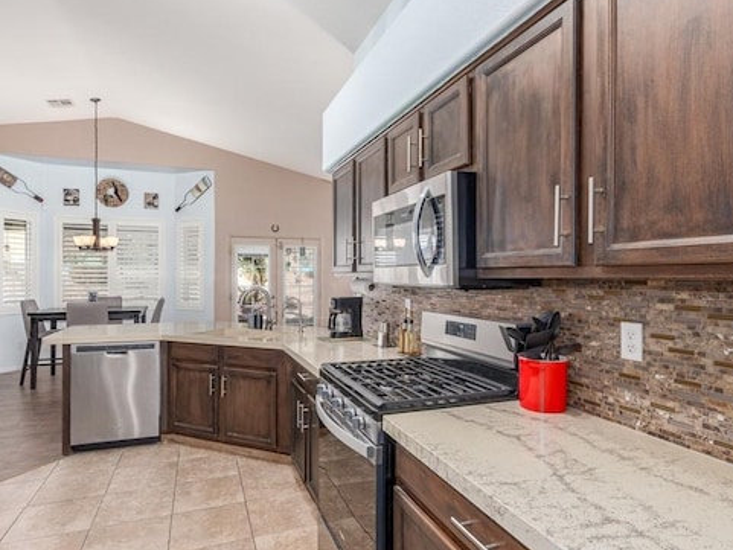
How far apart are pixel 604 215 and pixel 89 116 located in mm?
7229

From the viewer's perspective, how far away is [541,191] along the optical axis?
1428mm

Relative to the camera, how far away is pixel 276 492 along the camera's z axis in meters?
2.95

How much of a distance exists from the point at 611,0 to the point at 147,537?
9.65 ft

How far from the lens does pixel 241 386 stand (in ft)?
11.3

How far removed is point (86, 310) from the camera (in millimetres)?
5628

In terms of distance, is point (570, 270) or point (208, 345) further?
point (208, 345)

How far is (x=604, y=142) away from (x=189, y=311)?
7.02 meters

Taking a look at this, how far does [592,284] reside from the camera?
5.27ft

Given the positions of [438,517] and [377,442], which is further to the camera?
[377,442]

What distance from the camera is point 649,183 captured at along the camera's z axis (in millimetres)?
1083

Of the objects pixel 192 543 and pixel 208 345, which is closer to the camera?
pixel 192 543

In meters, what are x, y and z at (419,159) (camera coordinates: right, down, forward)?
(0.24, -0.52, 2.16)

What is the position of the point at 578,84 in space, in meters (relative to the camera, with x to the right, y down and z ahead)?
(0.57, -0.51, 1.29)

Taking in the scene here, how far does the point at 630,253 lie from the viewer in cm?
113

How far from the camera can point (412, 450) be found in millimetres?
1355

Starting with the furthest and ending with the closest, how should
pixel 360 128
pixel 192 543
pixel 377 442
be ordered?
pixel 360 128, pixel 192 543, pixel 377 442

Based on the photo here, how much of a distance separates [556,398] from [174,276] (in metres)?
6.90

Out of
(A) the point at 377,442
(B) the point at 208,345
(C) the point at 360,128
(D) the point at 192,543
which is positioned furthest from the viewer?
(B) the point at 208,345

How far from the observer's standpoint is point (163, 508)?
9.01ft

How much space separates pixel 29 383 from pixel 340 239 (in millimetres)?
4816

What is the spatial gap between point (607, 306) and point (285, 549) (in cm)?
190

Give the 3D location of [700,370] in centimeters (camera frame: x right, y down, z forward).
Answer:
(87, 25, 125)
